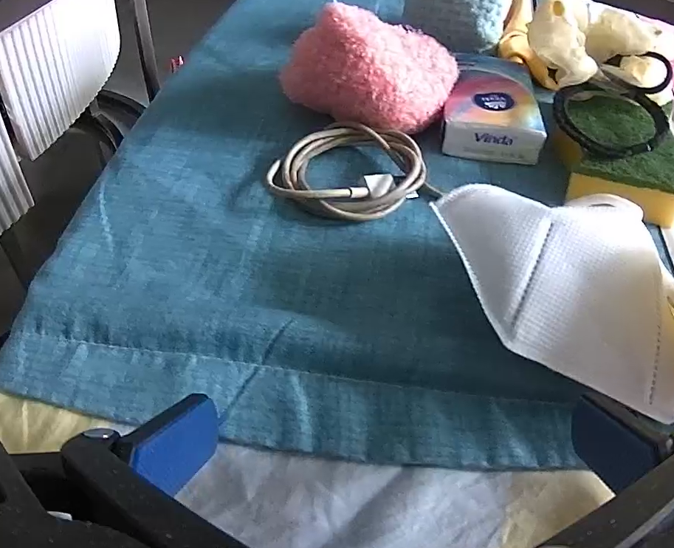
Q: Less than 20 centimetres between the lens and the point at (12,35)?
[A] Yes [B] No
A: [B] No
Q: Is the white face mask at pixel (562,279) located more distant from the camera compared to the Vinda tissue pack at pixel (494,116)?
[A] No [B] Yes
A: [A] No
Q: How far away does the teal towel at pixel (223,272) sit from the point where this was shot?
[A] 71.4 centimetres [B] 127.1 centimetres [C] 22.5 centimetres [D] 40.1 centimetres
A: [C] 22.5 centimetres
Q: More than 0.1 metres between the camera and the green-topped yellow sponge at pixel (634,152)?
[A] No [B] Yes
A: [B] Yes
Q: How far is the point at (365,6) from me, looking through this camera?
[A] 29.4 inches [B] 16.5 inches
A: [B] 16.5 inches
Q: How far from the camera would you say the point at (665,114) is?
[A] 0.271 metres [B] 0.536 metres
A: [A] 0.271 metres
